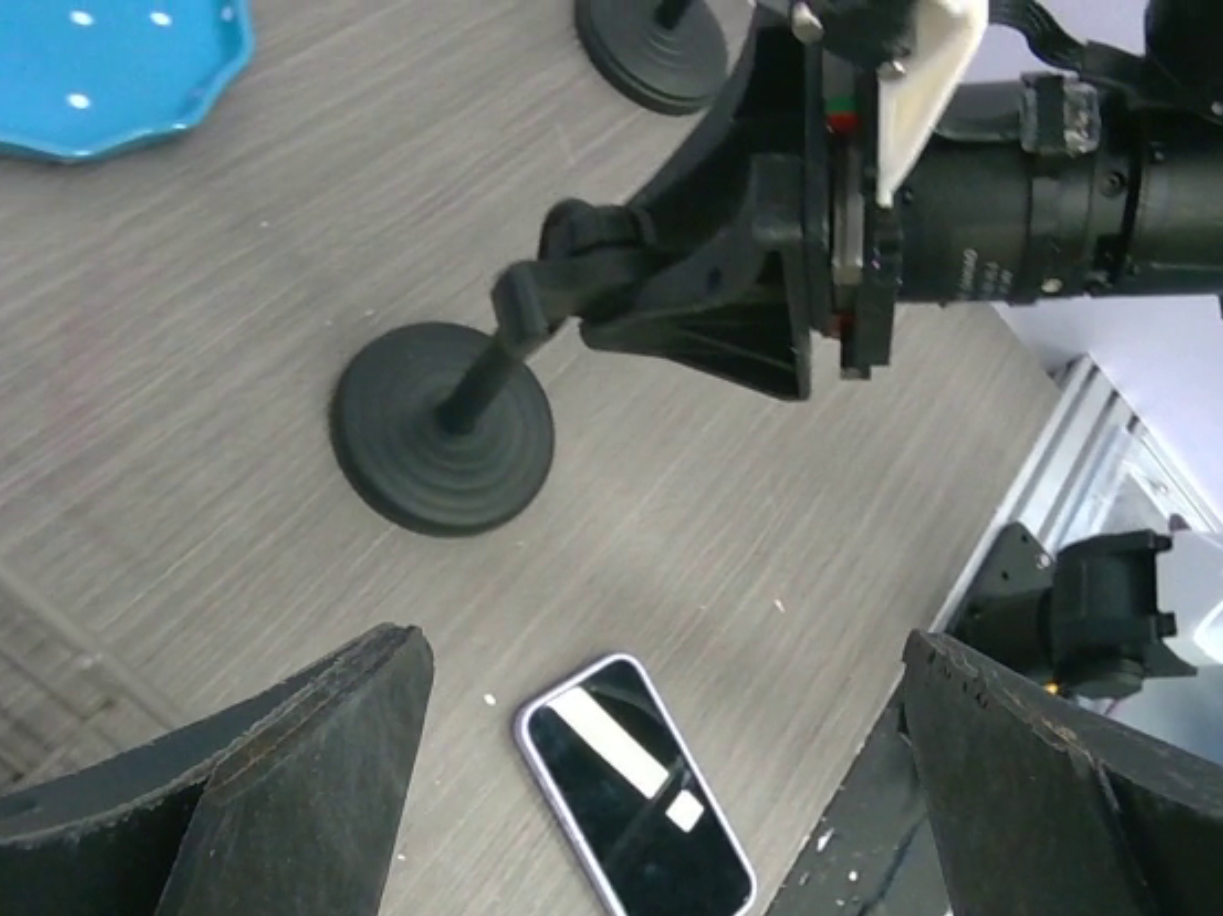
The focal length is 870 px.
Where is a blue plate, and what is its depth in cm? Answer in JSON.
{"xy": [78, 78], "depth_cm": 39.1}
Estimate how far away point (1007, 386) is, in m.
0.688
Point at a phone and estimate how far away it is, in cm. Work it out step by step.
Position in the image: (615, 768)
Edges: (575, 852), (702, 781)
Apparent size = sqrt((702 - 575)^2 + (852 - 781)^2) = 145 px
Actual size ≈ 7.6 cm
Depth = focal length * actual size / apparent size = 870 * 7.6 / 145 = 45.6 cm
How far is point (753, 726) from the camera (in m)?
0.493
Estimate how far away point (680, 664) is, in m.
0.479
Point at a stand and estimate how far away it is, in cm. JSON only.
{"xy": [660, 49], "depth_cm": 56.8}
